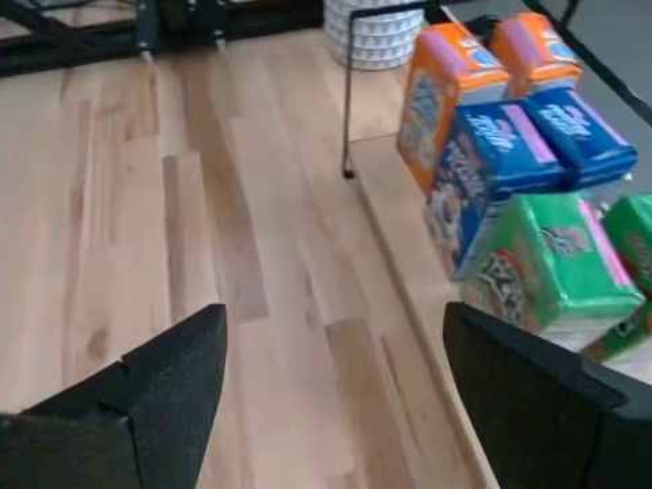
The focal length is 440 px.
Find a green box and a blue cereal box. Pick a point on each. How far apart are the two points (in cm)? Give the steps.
Green box: at (549, 280), depth ≈ 22.4 cm
Blue cereal box: at (497, 162), depth ≈ 26.8 cm
Difference in the image plane ≈ 6.9 cm
Depth difference = 26.8 − 22.4 = 4.4 cm
Total distance = √(difference in the image plane² + depth difference²) = √(6.9² + 4.4²) = 8.2 cm
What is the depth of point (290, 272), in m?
0.428
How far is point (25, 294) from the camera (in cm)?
42.4
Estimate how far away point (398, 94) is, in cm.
57.2
